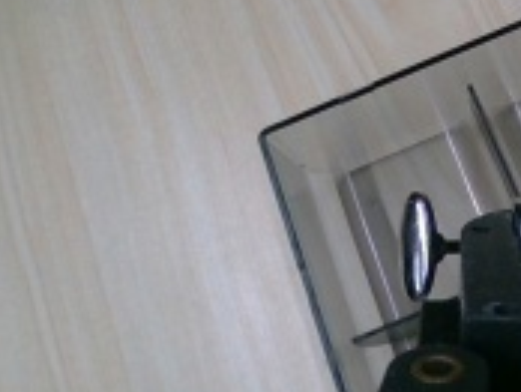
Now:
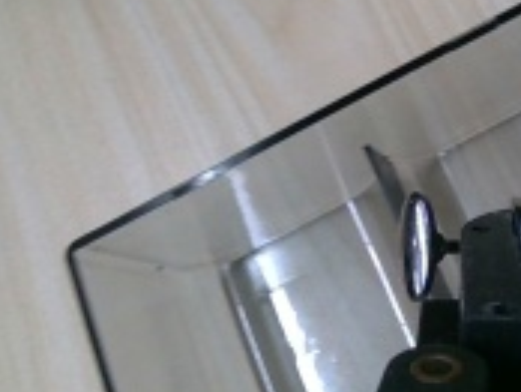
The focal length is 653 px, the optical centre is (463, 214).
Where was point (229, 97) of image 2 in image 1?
[348, 52]
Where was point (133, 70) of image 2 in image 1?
[271, 27]
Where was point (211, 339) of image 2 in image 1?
[328, 228]
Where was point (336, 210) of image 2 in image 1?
[433, 139]
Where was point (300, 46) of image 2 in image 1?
[406, 18]
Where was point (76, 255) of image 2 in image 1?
[267, 137]
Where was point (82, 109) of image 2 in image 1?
[228, 53]
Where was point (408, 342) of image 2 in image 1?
hidden
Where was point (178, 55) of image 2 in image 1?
[308, 18]
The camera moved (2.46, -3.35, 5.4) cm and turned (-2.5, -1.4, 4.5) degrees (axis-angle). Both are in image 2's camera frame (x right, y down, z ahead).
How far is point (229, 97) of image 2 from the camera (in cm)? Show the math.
In image 1: (348, 52)
Lens distortion: small
With the camera's turn undone = (348, 52) rotated by (2.5, 1.4, -4.5) degrees = (350, 31)
Parallax in x = 350 - 229 = 121 px
Pixels from centre = 350 - 463 = -113 px
Depth = (focal length · move right - pixels from centre · move ahead) / parallax = (653 · 2.46 - (-113) · 5.4) / 121 = (1606.38 - (-610.2)) / 121 = 2216.58 / 121 = 18.3 cm
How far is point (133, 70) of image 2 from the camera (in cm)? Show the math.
In image 1: (271, 27)
Lens distortion: small
With the camera's turn undone = (271, 27) rotated by (2.5, 1.4, -4.5) degrees = (271, 12)
Parallax in x = 271 - 133 = 138 px
Pixels from centre = 271 - 463 = -192 px
Depth = (focal length · move right - pixels from centre · move ahead) / parallax = (653 · 2.46 - (-192) · 5.4) / 138 = (1606.38 - (-1036.8)) / 138 = 2643.18 / 138 = 19.2 cm
